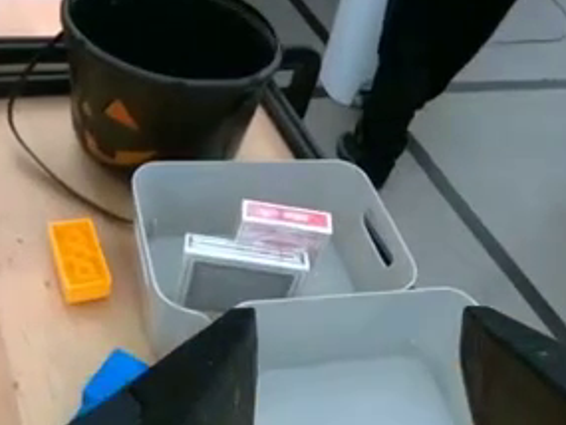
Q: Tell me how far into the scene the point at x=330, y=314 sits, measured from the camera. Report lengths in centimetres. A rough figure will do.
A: 45 cm.
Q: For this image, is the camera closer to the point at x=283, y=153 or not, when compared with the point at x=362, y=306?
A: No.
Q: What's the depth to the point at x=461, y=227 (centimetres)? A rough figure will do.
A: 202 cm.
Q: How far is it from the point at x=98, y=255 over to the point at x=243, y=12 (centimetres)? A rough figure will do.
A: 26 cm.
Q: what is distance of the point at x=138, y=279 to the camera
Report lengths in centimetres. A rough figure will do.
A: 49 cm.
